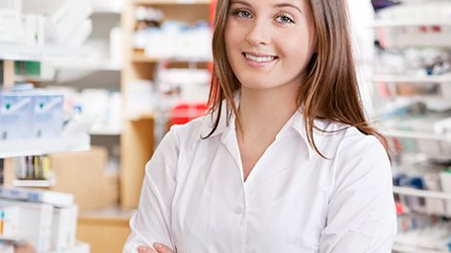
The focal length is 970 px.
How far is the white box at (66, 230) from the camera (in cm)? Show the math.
Edge pixels: (65, 206), (63, 248)
Physical span ≈ 14.7 cm
Span in pixels = √((65 − 63)² + (248 − 206)²) = 42 px
Depth = focal length × physical span ÷ span in pixels = 970 × 14.7 ÷ 42 = 339.5 cm
